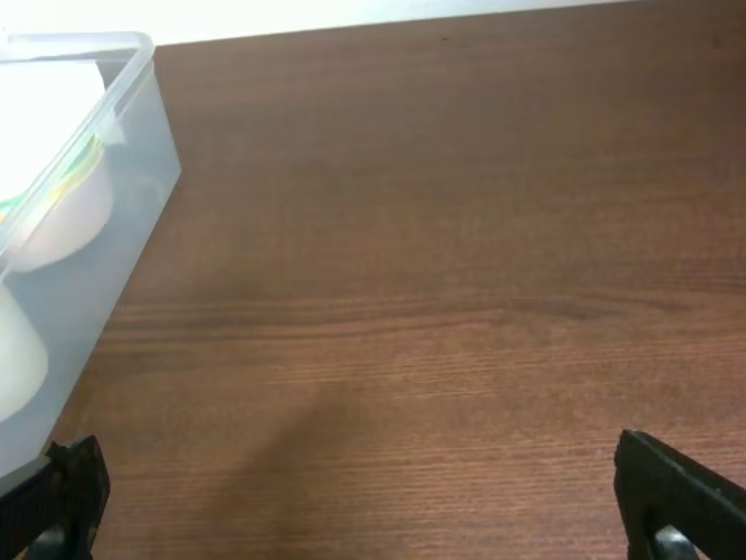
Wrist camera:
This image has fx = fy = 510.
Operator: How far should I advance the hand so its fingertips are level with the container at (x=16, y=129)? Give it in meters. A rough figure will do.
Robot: 0.26 m
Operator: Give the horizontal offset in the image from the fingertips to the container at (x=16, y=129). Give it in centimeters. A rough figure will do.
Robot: 22 cm left
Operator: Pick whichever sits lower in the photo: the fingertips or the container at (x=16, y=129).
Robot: the fingertips
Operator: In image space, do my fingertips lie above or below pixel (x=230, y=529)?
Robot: above
